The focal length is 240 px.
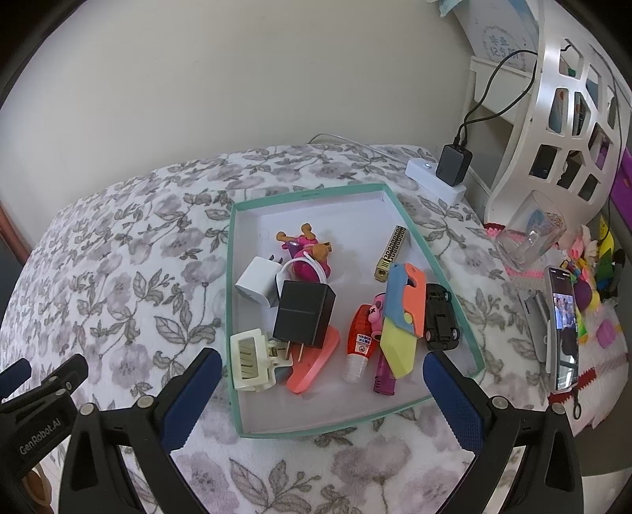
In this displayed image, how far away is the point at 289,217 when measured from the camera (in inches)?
13.31

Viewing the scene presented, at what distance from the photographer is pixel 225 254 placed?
0.996ft

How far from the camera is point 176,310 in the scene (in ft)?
0.842

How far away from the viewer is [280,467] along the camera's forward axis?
6.43 inches

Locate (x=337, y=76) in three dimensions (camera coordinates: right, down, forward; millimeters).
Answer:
(37, -433, 388)

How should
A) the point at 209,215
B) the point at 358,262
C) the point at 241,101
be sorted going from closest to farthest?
the point at 358,262
the point at 209,215
the point at 241,101

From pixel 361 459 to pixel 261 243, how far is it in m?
0.273

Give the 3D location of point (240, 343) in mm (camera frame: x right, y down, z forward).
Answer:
(-70, 57, 201)

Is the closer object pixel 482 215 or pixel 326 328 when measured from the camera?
pixel 326 328

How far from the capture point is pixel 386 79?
15.27 inches

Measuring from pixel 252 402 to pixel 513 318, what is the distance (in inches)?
12.60

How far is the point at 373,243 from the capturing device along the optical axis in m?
0.305

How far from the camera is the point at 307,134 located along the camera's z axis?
0.497 meters

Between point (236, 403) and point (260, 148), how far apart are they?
542 millimetres

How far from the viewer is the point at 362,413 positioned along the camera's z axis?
19.2 centimetres

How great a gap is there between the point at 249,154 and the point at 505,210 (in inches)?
20.80

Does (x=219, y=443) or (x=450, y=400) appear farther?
(x=219, y=443)

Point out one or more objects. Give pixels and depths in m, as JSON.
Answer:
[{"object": "black toy car", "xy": [441, 318], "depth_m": 0.215}, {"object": "gold harmonica", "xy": [391, 253], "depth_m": 0.269}, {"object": "teal-rimmed tray", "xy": [231, 277], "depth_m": 0.259}, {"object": "black charger", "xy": [304, 314], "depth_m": 0.193}, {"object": "white charger", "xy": [257, 287], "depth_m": 0.239}, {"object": "cream hair clip", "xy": [251, 362], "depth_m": 0.191}]
